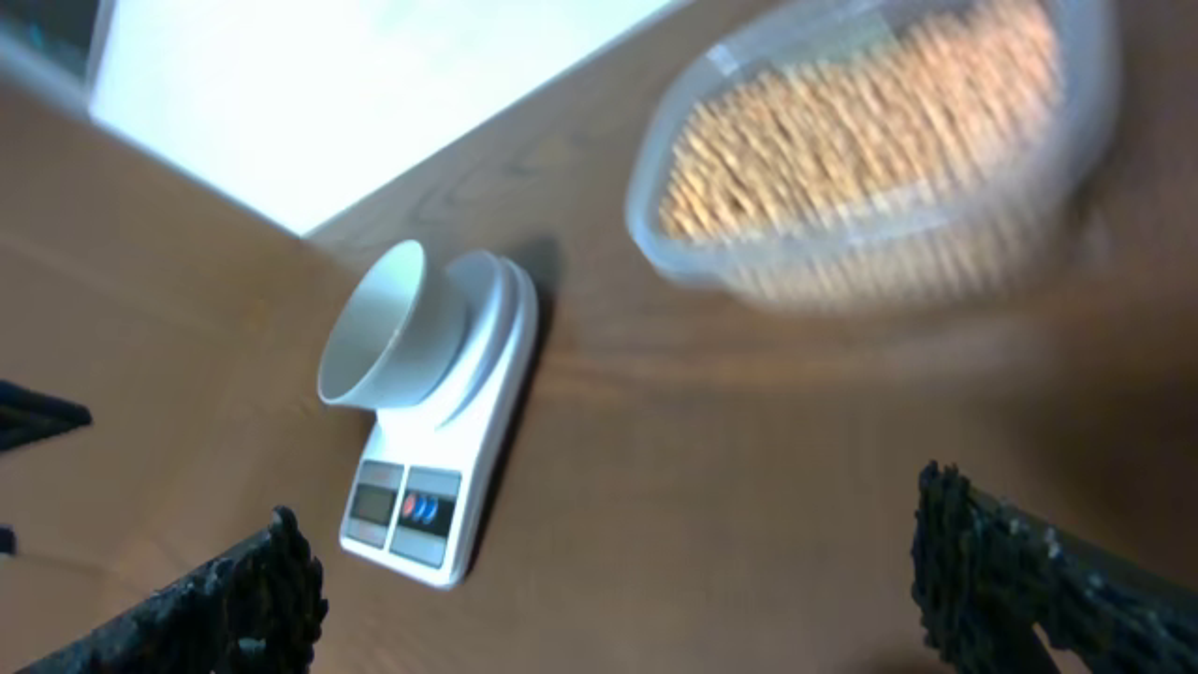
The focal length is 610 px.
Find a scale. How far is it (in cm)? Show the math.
Location: (422, 480)
Edge pixels: (396, 570), (491, 255)
Span in the image = sqrt((491 - 396)^2 + (570 - 255)^2) = 329 px
Real span ≈ 21.1 cm
Depth = focal length * real span / span in the image = 610 * 21.1 / 329 = 39.1 cm
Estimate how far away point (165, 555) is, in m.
0.792
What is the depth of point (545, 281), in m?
0.431
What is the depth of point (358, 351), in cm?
43.8
